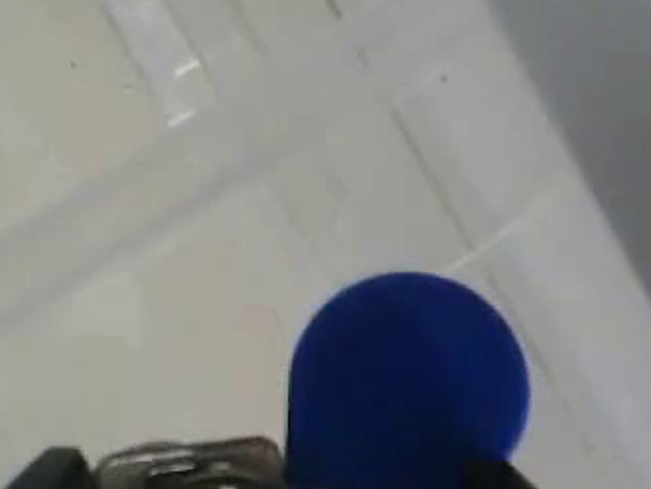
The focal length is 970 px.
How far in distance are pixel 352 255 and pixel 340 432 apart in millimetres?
170

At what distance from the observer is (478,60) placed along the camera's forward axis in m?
0.298

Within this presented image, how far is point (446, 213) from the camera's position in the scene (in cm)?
29.6

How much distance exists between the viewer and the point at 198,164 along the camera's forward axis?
0.907 ft

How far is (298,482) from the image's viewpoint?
0.384 ft

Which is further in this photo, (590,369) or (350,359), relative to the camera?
(590,369)

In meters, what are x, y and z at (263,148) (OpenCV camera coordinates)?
(-0.018, -0.028, 0.281)

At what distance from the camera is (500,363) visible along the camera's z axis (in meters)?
0.122

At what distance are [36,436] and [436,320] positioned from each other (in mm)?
175

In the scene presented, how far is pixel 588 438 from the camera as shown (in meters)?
0.309

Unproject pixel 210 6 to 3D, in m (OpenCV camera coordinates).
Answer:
(-0.033, -0.067, 0.276)

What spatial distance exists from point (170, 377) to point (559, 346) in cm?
12.1

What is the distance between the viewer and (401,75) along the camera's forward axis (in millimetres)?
292

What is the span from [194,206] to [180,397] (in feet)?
0.180

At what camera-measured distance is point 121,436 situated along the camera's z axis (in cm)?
27.0

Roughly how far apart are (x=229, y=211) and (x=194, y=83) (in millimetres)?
38

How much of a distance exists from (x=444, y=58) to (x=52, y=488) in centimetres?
22.0

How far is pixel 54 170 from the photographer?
0.266m

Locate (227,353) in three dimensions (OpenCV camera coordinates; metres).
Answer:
(-0.028, 0.032, 0.278)

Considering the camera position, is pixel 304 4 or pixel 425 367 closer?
pixel 425 367
